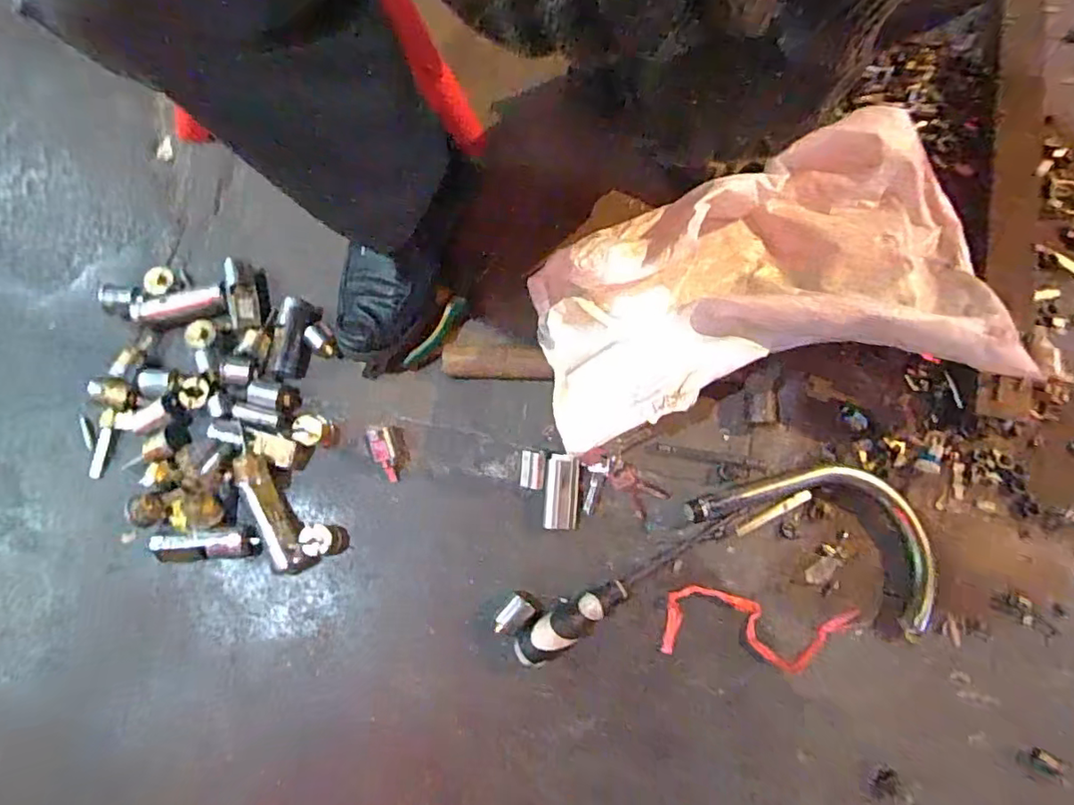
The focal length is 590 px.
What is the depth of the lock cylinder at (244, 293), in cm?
58.9
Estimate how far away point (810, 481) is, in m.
0.55
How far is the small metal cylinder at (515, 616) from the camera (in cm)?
53.5
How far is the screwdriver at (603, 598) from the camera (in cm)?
54.1
